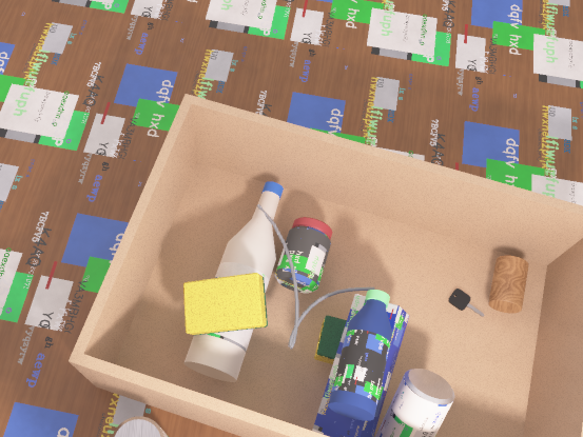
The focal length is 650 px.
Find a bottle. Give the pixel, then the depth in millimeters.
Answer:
[363, 360], 778 millimeters

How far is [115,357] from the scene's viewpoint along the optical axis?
899 millimetres

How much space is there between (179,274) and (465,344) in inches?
17.10

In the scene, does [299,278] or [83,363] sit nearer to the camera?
[83,363]

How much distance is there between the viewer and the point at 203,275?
3.198 ft

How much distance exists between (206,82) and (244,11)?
175mm

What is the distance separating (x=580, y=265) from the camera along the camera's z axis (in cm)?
90.8

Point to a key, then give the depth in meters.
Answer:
(462, 301), 0.989 meters

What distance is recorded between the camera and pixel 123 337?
0.914m

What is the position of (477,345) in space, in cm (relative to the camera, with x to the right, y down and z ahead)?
(27.0, 18.6, 96.6)

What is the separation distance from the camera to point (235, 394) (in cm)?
90.6

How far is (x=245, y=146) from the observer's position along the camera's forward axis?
0.967 metres

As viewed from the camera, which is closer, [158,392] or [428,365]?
[158,392]

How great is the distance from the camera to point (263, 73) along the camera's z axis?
114.3cm

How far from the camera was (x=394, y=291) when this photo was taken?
39.01 inches

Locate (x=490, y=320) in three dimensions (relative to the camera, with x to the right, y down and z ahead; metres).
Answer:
(0.295, 0.152, 0.984)

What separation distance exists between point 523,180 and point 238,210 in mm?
470

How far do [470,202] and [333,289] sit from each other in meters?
0.233
